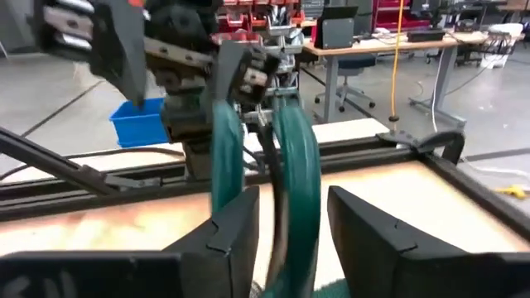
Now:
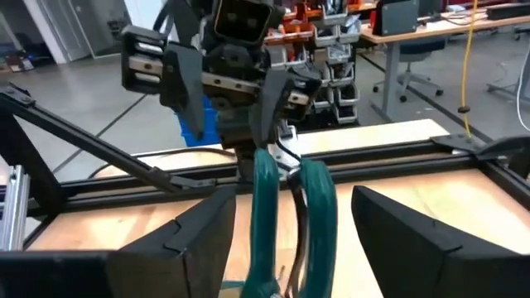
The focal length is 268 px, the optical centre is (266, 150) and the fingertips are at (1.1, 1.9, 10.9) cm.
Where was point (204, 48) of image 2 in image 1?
[146, 8]
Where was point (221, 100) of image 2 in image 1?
[168, 75]
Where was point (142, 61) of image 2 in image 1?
[63, 15]
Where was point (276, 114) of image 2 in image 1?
[232, 91]
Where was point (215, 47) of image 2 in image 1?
[160, 8]
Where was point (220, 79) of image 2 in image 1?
[167, 47]
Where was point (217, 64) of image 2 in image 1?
[163, 30]
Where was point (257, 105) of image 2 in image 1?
[210, 82]
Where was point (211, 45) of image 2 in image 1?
[155, 6]
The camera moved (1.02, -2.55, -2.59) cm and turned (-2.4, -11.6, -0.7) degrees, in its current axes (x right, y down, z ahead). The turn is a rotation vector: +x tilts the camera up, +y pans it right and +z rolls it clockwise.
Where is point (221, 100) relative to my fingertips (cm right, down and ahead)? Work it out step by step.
Match in image 1: (168, 75)
Lens distortion: small
With the camera's turn undone = (168, 75) rotated by (2.4, 11.6, 0.7) degrees = (226, 66)
Shift in y = 66 − 100 = -34 px
Pixels from centre = 66 − 150 = -84 px
Depth = (focal length × move down − pixels from centre × move ahead) / shift = (268 × (-2.55) − (-84) × (-2.59)) / (-34) = (-683.4 − 217.56) / (-34) = -900.96 / (-34) = 26.5 cm
Right of the camera = (x − centre x) × depth / focal length = (221 − 266) × 26.5 / 268 = -4.4 cm
Down from the camera = (y − centre y) × depth / focal length = (100 − 150) × 26.5 / 268 = -4.9 cm
Offset = (right, down, depth) − fingertips = (-4.4, -4.9, 26.5) − (1.1, 1.9, 10.9) = (-5.5, -6.8, 15.6) cm
Between the fingers? no
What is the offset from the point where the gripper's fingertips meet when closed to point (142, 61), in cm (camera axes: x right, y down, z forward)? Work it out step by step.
Match in image 1: (63, 15)
Lens distortion: small
With the camera's turn undone = (63, 15) rotated by (2.4, 11.6, 0.7) degrees = (136, 16)
Shift in y = 16 − 61 = -45 px
Pixels from centre = 16 − 150 = -134 px
Depth = (focal length × move down − pixels from centre × move ahead) / shift = (268 × (-2.55) − (-134) × (-2.59)) / (-45) = (-683.4 − 347.06) / (-45) = -1030.46 / (-45) = 22.9 cm
Right of the camera = (x − centre x) × depth / focal length = (142 − 266) × 22.9 / 268 = -10.6 cm
Down from the camera = (y − centre y) × depth / focal length = (61 − 150) × 22.9 / 268 = -7.6 cm
Offset = (right, down, depth) − fingertips = (-10.6, -7.6, 22.9) − (1.1, 1.9, 10.9) = (-11.7, -9.5, 12.0) cm
Between the fingers? no
